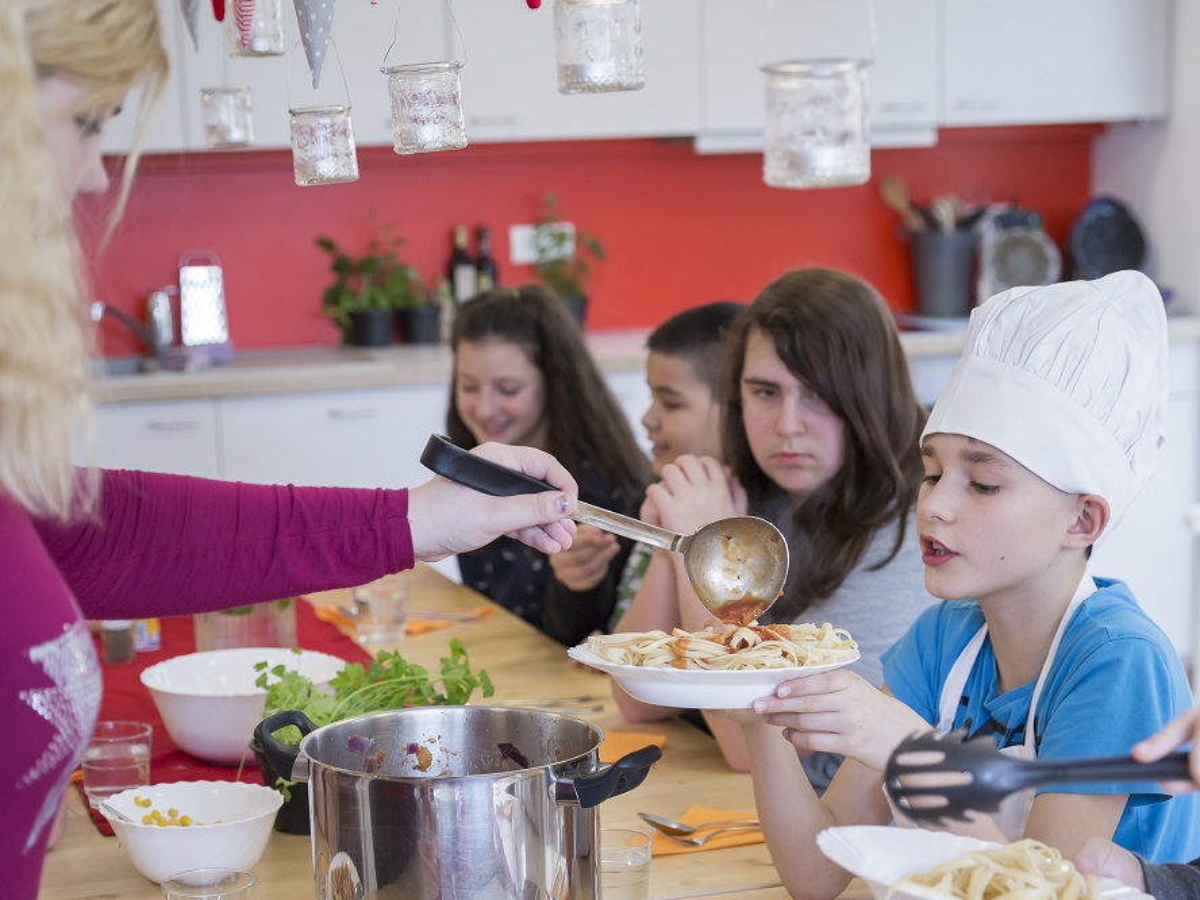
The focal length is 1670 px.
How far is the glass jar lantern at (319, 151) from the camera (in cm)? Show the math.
Opposite edges: (319, 106), (326, 184)
Actual size: about 9.2 cm
Size in pixels = sqrt((326 - 319)^2 + (184 - 106)^2) = 78 px
Distance from the camera = focal length * actual size / size in pixels = 1670 * 9.2 / 78 = 197.0 cm
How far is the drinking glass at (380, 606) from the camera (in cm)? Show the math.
Opposite edges: (384, 576), (384, 647)
Actual size: about 12.2 cm
Size in pixels = 647 - 576 = 71 px
Distance from the camera = focal length * actual size / size in pixels = 1670 * 12.2 / 71 = 287.0 cm
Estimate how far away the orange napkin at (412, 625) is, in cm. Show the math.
Opposite edges: (314, 613), (494, 612)
Actual size: about 32.7 cm
Size in pixels = sqrt((494 - 314)^2 + (613 - 612)^2) = 180 px
Distance from the camera = focal length * actual size / size in pixels = 1670 * 32.7 / 180 = 303.4 cm
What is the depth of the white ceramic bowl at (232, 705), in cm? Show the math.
Opposite edges: (142, 683), (347, 664)
Actual size: about 26.3 cm
Size in pixels = sqrt((347 - 142)^2 + (683 - 664)^2) = 206 px
Distance from the camera = focal length * actual size / size in pixels = 1670 * 26.3 / 206 = 213.2 cm
